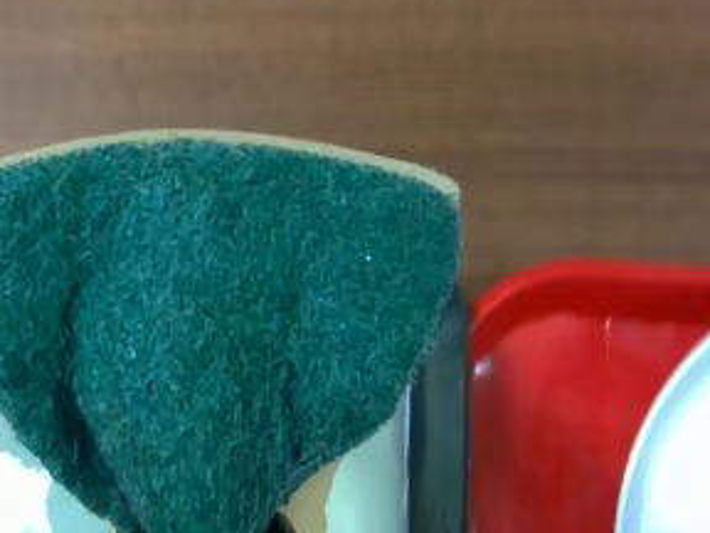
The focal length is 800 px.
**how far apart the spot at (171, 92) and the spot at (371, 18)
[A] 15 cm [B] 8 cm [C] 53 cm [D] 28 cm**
[B]

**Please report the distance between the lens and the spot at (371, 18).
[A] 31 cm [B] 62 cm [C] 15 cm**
[A]

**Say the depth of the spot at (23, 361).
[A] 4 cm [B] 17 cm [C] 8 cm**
[C]

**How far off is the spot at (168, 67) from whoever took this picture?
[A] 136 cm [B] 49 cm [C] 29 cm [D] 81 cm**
[C]

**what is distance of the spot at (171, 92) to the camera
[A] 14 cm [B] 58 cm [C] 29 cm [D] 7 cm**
[C]

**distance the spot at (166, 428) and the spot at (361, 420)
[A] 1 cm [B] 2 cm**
[B]

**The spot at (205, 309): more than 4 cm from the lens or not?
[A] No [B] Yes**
[B]

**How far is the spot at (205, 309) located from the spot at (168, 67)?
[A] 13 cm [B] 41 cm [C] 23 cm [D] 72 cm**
[C]

